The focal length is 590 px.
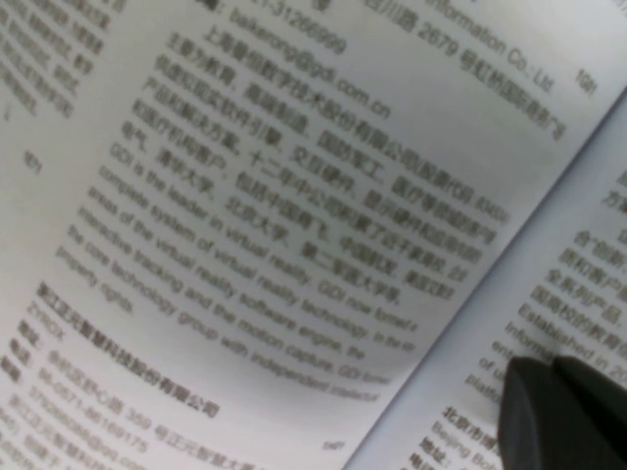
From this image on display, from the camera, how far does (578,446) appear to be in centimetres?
8.4

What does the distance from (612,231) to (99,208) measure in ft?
0.306

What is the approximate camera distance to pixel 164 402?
106 mm

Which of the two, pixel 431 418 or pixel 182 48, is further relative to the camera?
pixel 431 418

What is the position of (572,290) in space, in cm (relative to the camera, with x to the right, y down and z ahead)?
(5.0, 0.8, 11.4)

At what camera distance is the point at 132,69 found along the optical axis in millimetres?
97

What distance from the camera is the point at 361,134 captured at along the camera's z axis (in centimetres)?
9.8

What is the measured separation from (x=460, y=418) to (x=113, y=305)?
7.1 cm

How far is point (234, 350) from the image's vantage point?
0.344 feet

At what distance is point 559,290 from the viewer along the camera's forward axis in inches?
4.50

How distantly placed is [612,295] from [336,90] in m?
0.065

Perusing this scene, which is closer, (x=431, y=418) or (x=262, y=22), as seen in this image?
(x=262, y=22)

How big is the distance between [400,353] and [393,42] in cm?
5.8

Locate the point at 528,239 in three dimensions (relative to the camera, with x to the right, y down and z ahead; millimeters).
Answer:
(42, -2, 115)

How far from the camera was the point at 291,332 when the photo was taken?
106 mm

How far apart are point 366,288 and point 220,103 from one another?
0.133 feet

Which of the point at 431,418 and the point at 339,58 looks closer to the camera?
the point at 339,58

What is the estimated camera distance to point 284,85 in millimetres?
95

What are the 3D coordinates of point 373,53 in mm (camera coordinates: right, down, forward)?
(10, -31, 95)

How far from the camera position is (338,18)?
0.094 m
